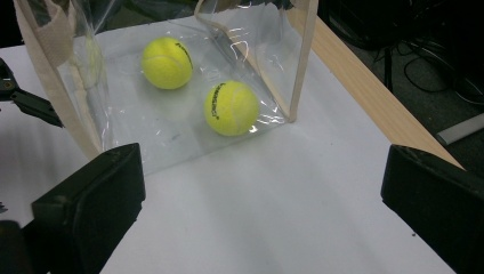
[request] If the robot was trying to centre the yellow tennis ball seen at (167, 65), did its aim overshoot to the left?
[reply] No
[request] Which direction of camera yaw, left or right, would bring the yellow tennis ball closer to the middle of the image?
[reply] Left
